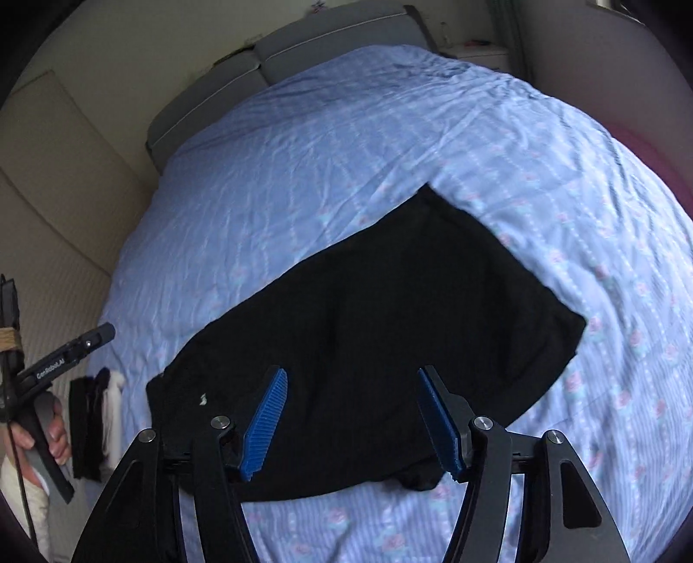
Point to the bed, then give the depth in inches.
(302, 182), 18.2 in

Hey, which is nearer the camera, the spot at (425, 462) or the spot at (510, 163)?
The spot at (425, 462).

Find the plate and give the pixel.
This image doesn't seem to have a plate in it.

If I'm looking through this camera, how far away is the spot at (192, 277)?
17.8 in.

